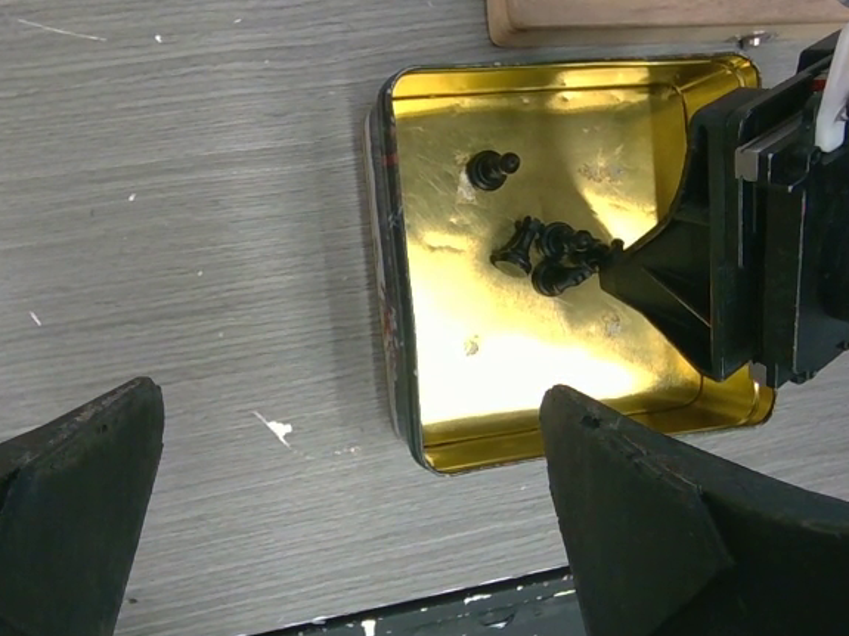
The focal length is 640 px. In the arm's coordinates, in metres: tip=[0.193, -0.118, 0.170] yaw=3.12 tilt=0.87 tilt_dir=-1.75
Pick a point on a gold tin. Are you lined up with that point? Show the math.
Gold tin: pixel (487, 341)
Spot straight below the gripper: (295, 352)
Offset right in the image: about 0.096 m
Offset up in the image: about 0.004 m
Image right, in the arm's axes = (cos(yaw), sin(yaw)) = (cos(3.12), sin(3.12)) = (-1.000, 0.022)
Image up, in the arm's axes = (-sin(yaw), cos(yaw)) = (-0.022, -1.000)
Move = offset right * image right + offset up * image up = 0.096 * (-1.000, 0.022) + 0.004 * (-0.022, -1.000) = (-0.096, -0.002) m
Target = tip + move = (0.193, -0.118) + (-0.096, -0.002) = (0.097, -0.120) m
Distance to move = sqrt((-0.096)^2 + (-0.002)^2) = 0.096 m
Lined up (within 0.02 m)? 0.096 >= 0.02, so no
